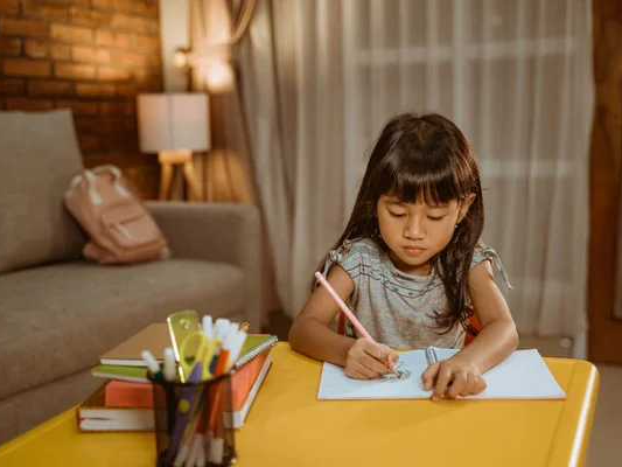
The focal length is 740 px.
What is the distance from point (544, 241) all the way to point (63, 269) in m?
1.78

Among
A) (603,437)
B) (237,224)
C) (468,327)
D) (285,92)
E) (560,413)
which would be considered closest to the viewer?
(560,413)

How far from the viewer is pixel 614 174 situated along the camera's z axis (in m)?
2.75

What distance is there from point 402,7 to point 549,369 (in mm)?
2253

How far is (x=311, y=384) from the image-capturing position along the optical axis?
3.56ft

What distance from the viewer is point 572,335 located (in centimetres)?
285

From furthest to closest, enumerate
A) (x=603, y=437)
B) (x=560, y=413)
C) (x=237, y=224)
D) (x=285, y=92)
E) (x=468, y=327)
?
1. (x=285, y=92)
2. (x=237, y=224)
3. (x=603, y=437)
4. (x=468, y=327)
5. (x=560, y=413)

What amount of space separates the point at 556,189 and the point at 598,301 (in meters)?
0.46

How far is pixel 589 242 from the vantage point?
9.27 ft

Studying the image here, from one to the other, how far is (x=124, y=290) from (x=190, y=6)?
74.0 inches

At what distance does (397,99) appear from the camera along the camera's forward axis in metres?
3.14

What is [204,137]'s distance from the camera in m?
3.36

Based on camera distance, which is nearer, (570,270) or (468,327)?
(468,327)

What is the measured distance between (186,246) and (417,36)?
1287 mm

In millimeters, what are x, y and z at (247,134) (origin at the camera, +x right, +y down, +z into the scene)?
(-296, -463, 3498)

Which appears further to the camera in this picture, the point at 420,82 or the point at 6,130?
the point at 420,82

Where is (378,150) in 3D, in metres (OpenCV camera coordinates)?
(0.12, -0.15, 1.35)

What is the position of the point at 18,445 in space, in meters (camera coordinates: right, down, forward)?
(-0.36, 0.26, 0.91)

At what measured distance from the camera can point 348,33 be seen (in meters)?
3.18

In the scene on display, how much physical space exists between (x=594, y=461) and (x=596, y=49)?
1.51 meters

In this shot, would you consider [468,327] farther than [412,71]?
No

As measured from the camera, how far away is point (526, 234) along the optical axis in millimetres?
2922

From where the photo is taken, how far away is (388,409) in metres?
0.97
